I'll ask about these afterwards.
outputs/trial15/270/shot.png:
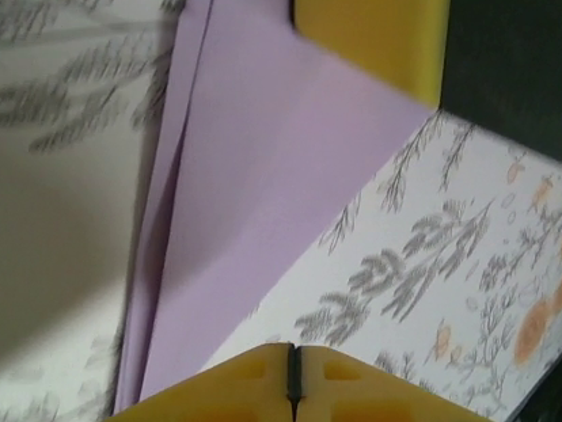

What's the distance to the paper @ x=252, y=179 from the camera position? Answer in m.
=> 0.122 m
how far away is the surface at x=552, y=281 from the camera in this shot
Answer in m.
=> 0.296 m
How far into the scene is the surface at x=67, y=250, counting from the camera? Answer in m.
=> 0.097 m
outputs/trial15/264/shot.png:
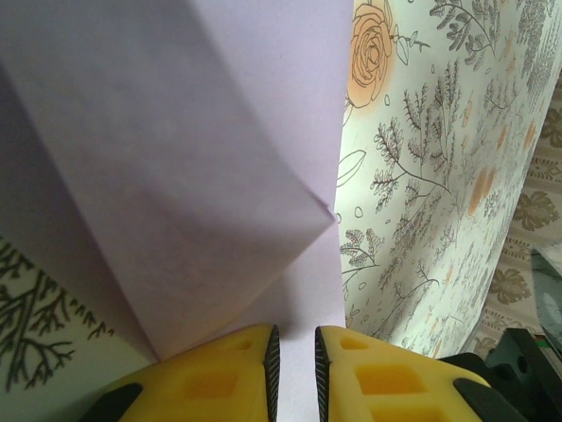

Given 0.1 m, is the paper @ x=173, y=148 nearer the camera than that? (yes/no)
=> Yes
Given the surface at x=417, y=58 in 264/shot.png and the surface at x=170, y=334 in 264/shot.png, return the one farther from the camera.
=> The surface at x=417, y=58 in 264/shot.png
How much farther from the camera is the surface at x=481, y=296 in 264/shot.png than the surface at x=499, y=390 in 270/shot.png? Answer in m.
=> 0.241 m
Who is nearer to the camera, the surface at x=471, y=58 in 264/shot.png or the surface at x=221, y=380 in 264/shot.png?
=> The surface at x=221, y=380 in 264/shot.png
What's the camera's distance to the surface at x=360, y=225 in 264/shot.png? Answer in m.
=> 0.127 m
